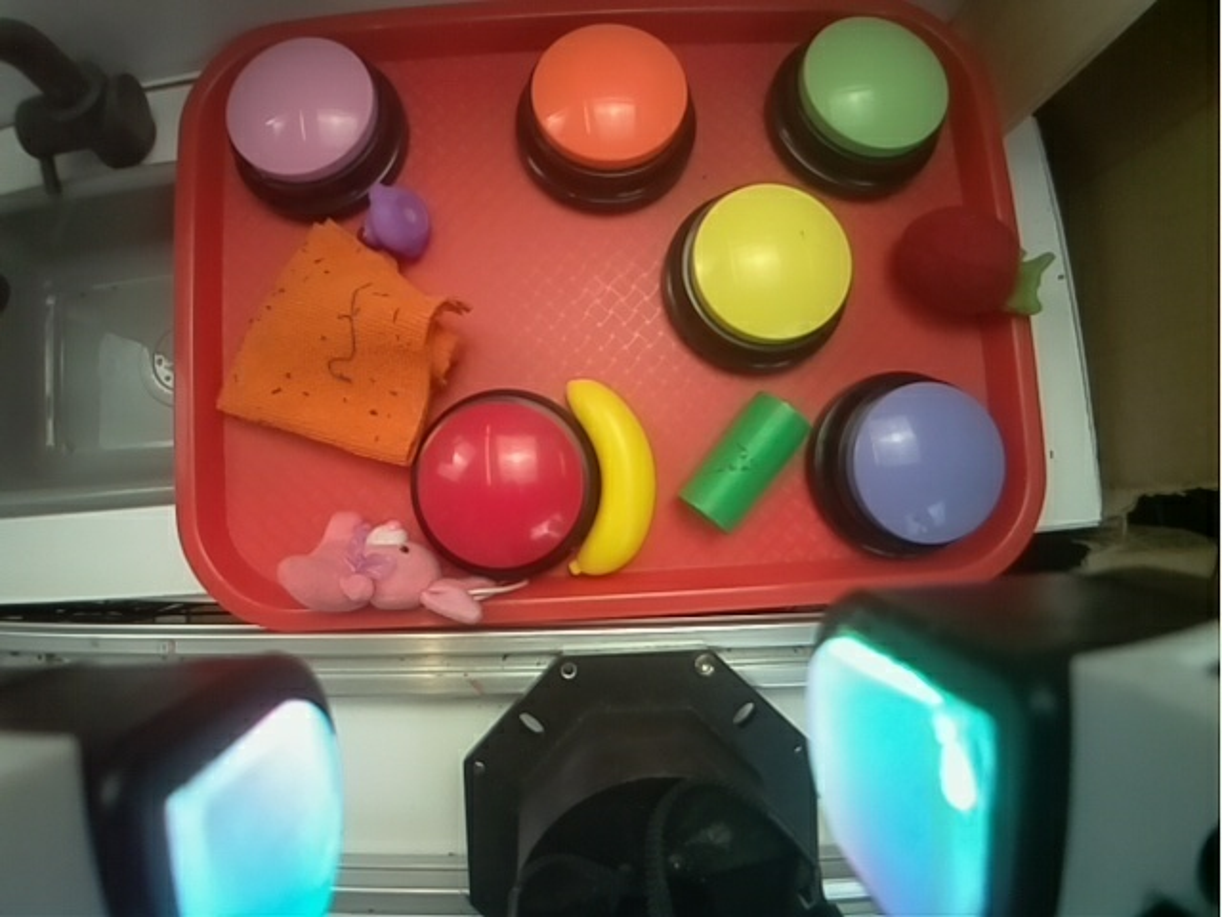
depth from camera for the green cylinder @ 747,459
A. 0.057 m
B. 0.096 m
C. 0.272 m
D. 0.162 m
C.
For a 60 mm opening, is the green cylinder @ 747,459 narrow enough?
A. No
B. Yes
B.
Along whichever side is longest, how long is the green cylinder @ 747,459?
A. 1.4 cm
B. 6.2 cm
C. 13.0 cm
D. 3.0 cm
B.
